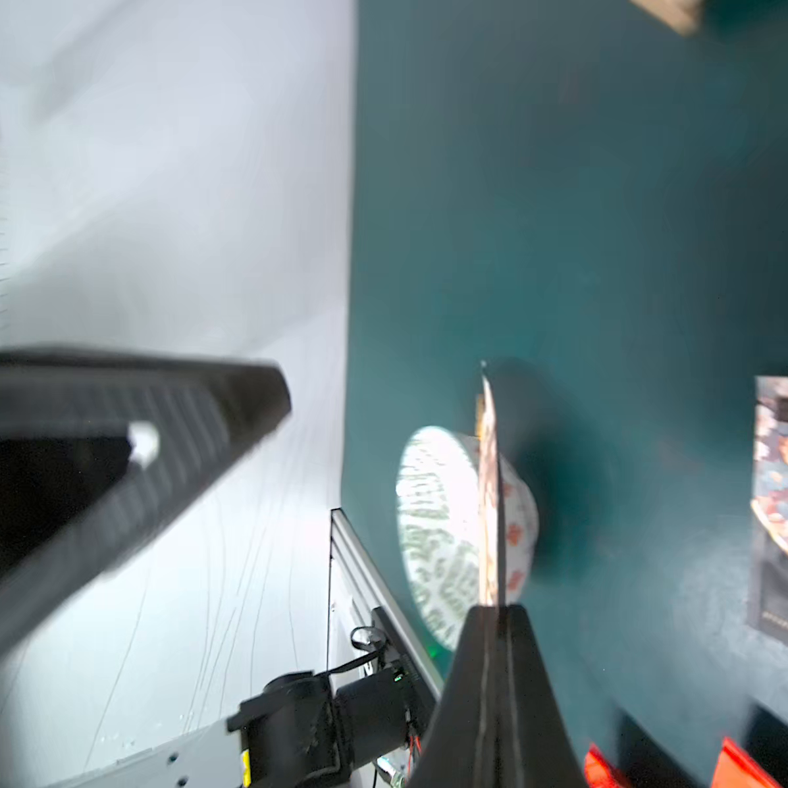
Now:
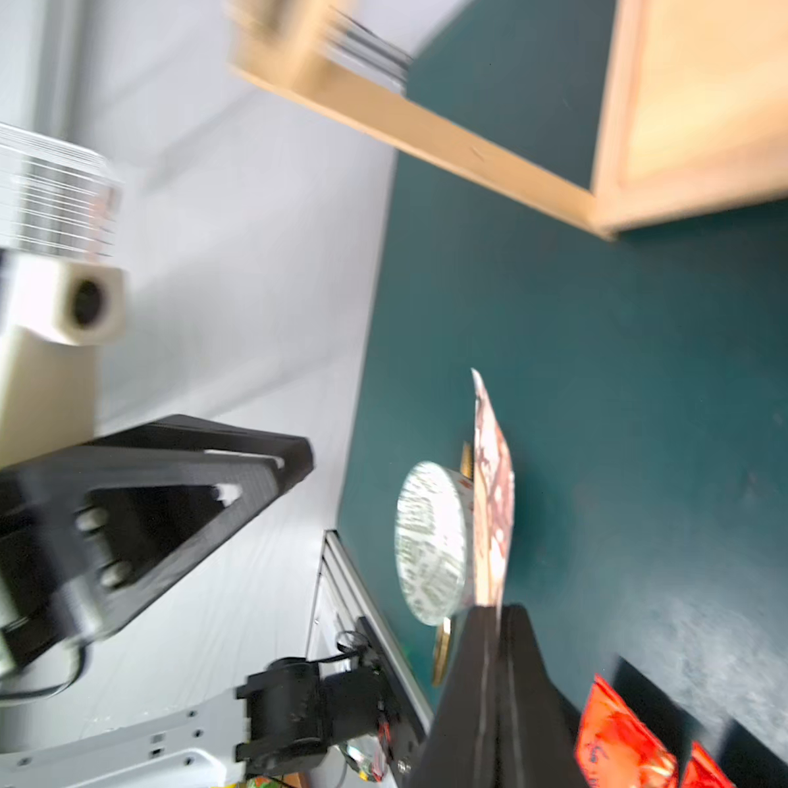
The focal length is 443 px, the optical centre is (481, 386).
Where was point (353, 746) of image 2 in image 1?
[386, 759]
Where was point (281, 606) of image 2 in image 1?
[292, 596]
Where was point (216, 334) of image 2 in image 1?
[163, 295]
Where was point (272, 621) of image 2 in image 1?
[285, 613]
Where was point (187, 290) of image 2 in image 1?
[116, 243]
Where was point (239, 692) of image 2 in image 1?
[231, 724]
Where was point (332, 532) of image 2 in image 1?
[337, 511]
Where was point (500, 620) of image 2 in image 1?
on the gripper
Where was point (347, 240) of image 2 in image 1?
[309, 161]
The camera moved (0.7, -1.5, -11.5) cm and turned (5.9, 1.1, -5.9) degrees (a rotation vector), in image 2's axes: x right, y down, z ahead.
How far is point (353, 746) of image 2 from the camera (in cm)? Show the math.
In image 1: (386, 759)
Lens distortion: small, but non-square pixels can throw off triangulation
Depth by eye ≈ 49.7 cm
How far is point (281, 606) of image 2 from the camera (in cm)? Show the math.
In image 1: (292, 596)
Lens distortion: small, but non-square pixels can throw off triangulation
Depth by eye ≈ 74.2 cm
